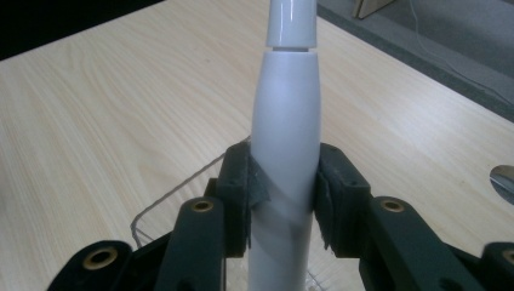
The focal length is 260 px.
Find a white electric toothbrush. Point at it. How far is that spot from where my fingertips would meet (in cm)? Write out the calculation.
Where the fingertips would meet: at (277, 160), depth ~ 11.2 cm
White electric toothbrush: at (284, 143), depth ~ 8.4 cm
Forward = object depth - fingertip depth = 8.4 - 11.2 = -2.8 cm
Right of the fingertips ~ 0.0 cm
Down from the fingertips ~ -0.7 cm
Total distance = sqrt(forward**2 + right**2 + down**2) = sqrt((-2.8)**2 + 0.0**2 + (-0.7)**2) = 2.9 cm
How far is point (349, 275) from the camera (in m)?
0.214
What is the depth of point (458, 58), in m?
1.353
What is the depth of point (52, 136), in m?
0.293
